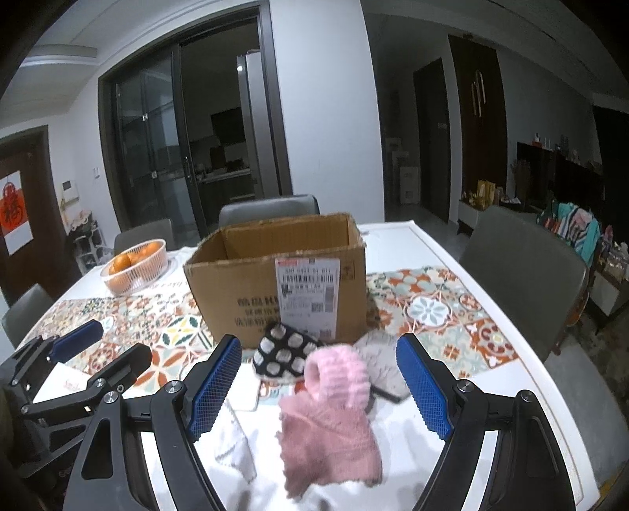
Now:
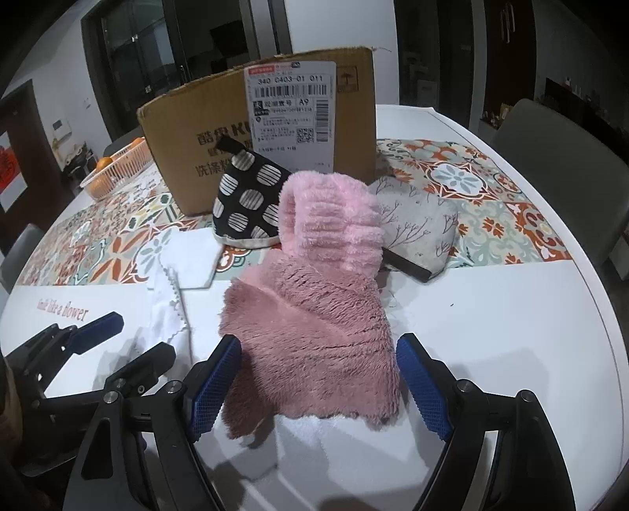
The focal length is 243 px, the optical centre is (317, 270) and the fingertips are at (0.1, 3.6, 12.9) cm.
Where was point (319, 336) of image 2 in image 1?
[336, 442]
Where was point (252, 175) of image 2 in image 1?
[284, 341]
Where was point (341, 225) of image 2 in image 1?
[346, 384]
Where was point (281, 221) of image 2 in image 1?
[307, 374]
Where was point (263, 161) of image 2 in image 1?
[291, 331]
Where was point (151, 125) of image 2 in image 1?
[198, 283]
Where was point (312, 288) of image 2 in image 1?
[332, 420]
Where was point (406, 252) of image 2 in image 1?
[386, 386]
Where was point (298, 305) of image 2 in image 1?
[324, 427]
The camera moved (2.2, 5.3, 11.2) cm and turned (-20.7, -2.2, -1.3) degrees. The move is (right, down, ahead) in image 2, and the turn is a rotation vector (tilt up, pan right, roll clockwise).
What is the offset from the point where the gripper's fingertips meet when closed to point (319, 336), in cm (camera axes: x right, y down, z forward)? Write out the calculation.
Same point in image 1: (336, 442)
Lens distortion: too large to triangulate
Depth ≈ 11.2 cm
Right of the camera = (x − centre x) × depth ÷ focal length = (319 − 317) × 11.2 ÷ 243 = 0.1 cm
Down from the camera = (y − centre y) × depth ÷ focal length = (336 − 270) × 11.2 ÷ 243 = 3.0 cm
Offset = (right, down, depth) − fingertips = (0.1, 3.0, 11.2) − (0.1, 3.6, 12.9) = (0.0, -0.6, -1.7) cm
Would the fingertips close on that exact spot? yes
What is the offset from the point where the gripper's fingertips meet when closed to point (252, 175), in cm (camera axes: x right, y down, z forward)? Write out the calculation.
Same point in image 1: (284, 341)
Lens distortion: too large to triangulate
Depth ≈ 17.4 cm
Right of the camera ≈ -5.1 cm
Down from the camera ≈ -7.4 cm
Offset = (right, down, depth) − fingertips = (-5.1, -7.4, 17.4) − (0.1, 3.6, 12.9) = (-5.2, -11.0, 4.5) cm
Would the fingertips close on that exact spot? no
